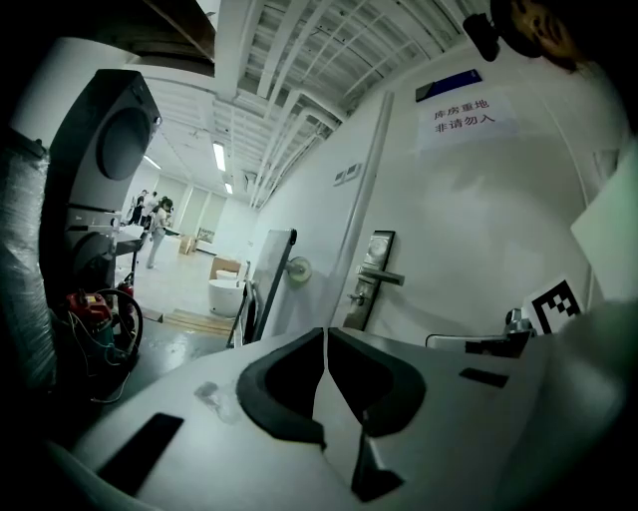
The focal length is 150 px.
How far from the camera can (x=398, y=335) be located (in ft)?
0.966

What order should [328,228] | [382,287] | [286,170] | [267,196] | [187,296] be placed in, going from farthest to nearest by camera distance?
[267,196] → [286,170] → [187,296] → [328,228] → [382,287]

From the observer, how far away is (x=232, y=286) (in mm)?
2044

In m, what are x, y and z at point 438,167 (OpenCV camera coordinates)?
(0.306, -0.233, 0.303)

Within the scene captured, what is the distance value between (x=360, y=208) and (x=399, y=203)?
170mm

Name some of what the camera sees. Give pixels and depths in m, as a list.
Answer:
- small key (356,296): 0.405 m
- lever handle (385,276): 0.299 m

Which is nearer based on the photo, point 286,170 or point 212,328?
point 212,328

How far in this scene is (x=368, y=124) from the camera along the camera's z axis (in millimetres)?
692

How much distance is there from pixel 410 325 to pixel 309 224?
2.679 ft

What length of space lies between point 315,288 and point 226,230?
5717 millimetres

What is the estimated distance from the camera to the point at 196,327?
117.5 cm

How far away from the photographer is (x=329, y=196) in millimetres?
842

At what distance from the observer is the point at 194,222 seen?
464.3 cm

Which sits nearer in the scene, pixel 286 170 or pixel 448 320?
pixel 448 320

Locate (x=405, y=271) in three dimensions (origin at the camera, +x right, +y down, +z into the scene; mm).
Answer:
(198, 39, 328)

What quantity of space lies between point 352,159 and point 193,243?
596.8 cm

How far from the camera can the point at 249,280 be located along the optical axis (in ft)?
3.310

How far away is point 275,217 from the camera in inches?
83.49
